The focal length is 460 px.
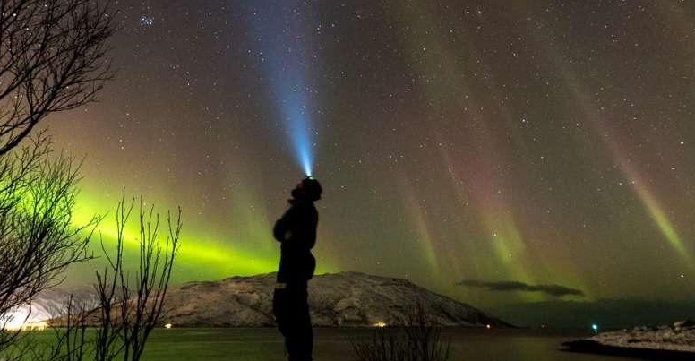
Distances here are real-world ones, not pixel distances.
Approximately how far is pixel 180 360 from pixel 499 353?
1268 inches

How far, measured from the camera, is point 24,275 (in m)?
4.91

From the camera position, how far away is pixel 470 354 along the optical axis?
1827 inches

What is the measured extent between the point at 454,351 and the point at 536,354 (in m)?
9.51

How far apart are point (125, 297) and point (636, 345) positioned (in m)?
58.6

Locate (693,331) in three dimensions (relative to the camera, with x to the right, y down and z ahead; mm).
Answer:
(35804, 15975, 52326)

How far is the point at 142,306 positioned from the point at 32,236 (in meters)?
2.70

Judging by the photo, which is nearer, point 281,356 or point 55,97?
point 55,97

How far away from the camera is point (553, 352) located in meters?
53.4

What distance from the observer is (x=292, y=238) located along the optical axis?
27.7 ft

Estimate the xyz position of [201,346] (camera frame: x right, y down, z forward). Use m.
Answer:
(-20.71, 23.35, 62.23)

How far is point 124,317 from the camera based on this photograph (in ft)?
12.1

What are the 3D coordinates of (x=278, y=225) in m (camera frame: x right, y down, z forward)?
(-1.35, 0.85, 8.52)

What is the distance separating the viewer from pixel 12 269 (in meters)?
4.91

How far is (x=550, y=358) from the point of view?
4339 cm

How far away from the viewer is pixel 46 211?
5.81 meters

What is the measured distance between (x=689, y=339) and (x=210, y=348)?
50599mm

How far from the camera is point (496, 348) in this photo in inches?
2280

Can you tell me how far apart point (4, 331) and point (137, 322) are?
3.15m
